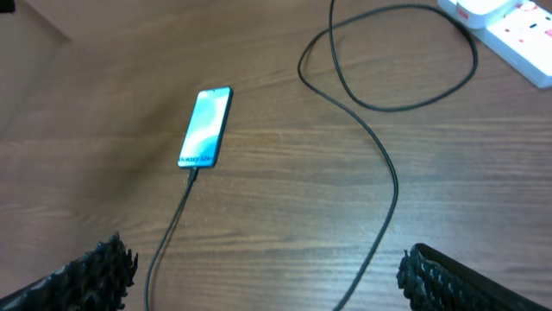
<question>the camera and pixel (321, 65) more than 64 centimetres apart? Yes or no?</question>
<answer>no</answer>
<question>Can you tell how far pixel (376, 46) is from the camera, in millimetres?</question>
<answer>roughly 442 millimetres</answer>
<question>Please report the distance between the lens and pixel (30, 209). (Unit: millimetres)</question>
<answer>roughly 597 millimetres</answer>
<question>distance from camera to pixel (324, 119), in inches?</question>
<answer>roughly 16 inches</answer>
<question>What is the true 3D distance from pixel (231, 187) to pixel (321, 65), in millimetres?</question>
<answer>roughly 248 millimetres</answer>
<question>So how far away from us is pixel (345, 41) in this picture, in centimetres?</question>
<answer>roughly 47 centimetres</answer>
